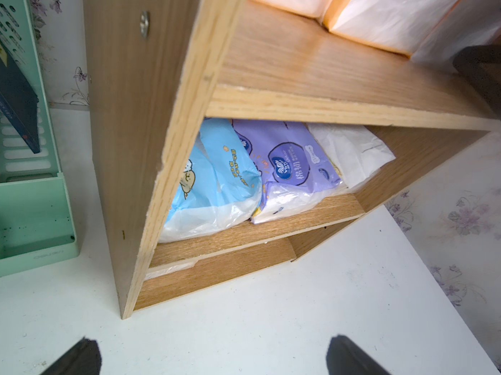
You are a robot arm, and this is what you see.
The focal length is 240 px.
### Suppose an object were set at the exact midpoint of the light blue pack at (218,196) and the purple-and-white pack at (299,176). Would it show up right of the light blue pack at (218,196) in the image?
A) yes B) no
A) yes

### Hit the mint green file organizer at (5,240) sideways toward the farthest side edge of the frame. Which way is that, right or left?
A) right B) left
A) right

### If a laser pointer held at the light blue pack at (218,196) put its dot on the purple-and-white pack at (299,176), in which direction across the image was it shining, left or right?
A) left B) right
B) right

